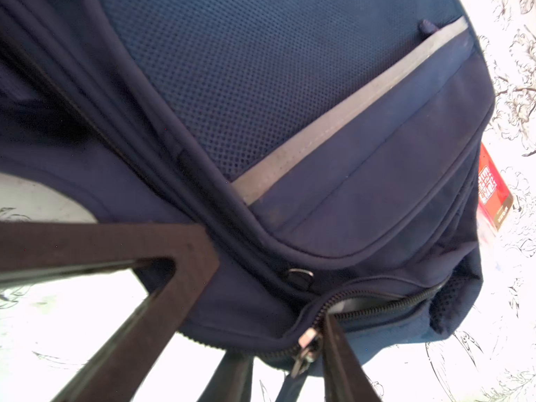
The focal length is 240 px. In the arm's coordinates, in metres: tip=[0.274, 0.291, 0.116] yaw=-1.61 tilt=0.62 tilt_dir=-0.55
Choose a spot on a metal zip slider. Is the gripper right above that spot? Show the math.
Metal zip slider: pixel (305, 341)
Spot straight below the gripper: (283, 330)
Offset right in the image ≈ 0.003 m
Offset up in the image ≈ 0.001 m
Image right, in the arm's axes = (cos(yaw), sin(yaw)) = (cos(-1.61), sin(-1.61)) = (-0.039, -0.999)
Image up, in the arm's axes = (-sin(yaw), cos(yaw)) = (0.999, -0.039)
Move = offset right * image right + offset up * image up = 0.003 * (-0.039, -0.999) + 0.001 * (0.999, -0.039) = (0.001, -0.003) m
New position = tip + move = (0.274, 0.291) + (0.001, -0.003) = (0.275, 0.288) m
Distance to move = sqrt(0.001^2 + (-0.003)^2) = 0.003 m
Lined up (within 0.02 m)? 0.003 < 0.02, so yes
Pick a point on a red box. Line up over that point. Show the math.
Red box: pixel (494, 187)
Spot straight below the gripper: (283, 330)
Offset right in the image ≈ 0.333 m
Offset up in the image ≈ 0.074 m
Image right, in the arm's axes = (cos(yaw), sin(yaw)) = (cos(-1.61), sin(-1.61)) = (-0.039, -0.999)
Image up, in the arm's axes = (-sin(yaw), cos(yaw)) = (0.999, -0.039)
Move = offset right * image right + offset up * image up = 0.333 * (-0.039, -0.999) + 0.074 * (0.999, -0.039) = (0.061, -0.336) m
New position = tip + move = (0.274, 0.291) + (0.061, -0.336) = (0.335, -0.045) m
Distance to move = sqrt(0.061^2 + (-0.336)^2) = 0.341 m
Lined up before the move (within 0.02 m)? 0.341 >= 0.02, so no
